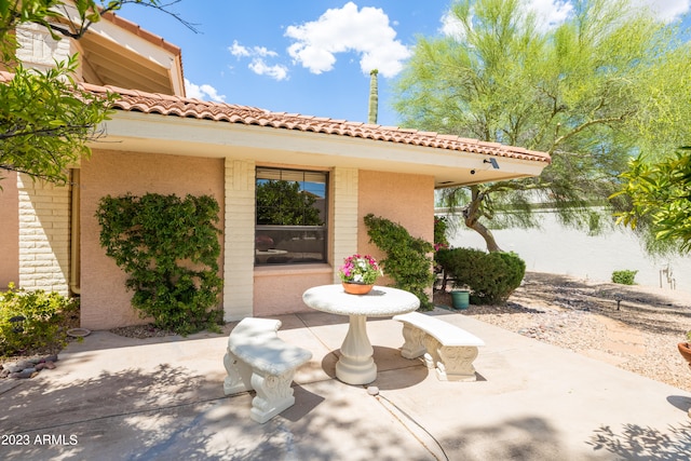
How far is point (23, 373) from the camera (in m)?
3.75
